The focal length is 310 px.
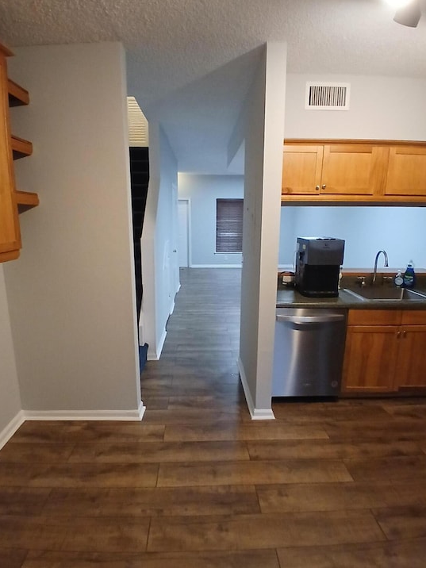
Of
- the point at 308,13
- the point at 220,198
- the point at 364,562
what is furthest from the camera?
the point at 220,198

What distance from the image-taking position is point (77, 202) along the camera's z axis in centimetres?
207

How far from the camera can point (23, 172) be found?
2029 millimetres

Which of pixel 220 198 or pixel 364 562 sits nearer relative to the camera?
pixel 364 562

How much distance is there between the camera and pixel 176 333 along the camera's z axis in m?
4.11

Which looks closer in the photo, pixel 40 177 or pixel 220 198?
pixel 40 177

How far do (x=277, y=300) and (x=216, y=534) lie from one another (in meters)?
1.57

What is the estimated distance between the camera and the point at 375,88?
243 centimetres

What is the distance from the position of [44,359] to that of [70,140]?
158 cm

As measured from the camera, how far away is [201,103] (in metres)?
2.85

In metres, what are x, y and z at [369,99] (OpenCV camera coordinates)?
(1.24, -1.46, 2.44)

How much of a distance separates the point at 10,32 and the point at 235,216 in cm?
690

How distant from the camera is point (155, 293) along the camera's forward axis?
3.42 meters

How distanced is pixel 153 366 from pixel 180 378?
1.34ft

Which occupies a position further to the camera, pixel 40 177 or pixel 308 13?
pixel 40 177

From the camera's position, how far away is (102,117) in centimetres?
198

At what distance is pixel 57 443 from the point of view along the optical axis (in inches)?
83.3

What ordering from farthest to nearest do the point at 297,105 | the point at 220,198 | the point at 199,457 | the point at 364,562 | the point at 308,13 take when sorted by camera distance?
the point at 220,198 → the point at 297,105 → the point at 199,457 → the point at 308,13 → the point at 364,562

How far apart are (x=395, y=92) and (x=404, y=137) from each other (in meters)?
0.36

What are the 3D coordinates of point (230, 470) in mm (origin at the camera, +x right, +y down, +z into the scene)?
(108, 1161, 1898)

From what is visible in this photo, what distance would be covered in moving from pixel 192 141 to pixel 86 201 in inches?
105

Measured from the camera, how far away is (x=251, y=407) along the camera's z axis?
2.48 metres

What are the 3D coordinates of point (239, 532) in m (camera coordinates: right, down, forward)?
(0.13, 1.24, 1.52)
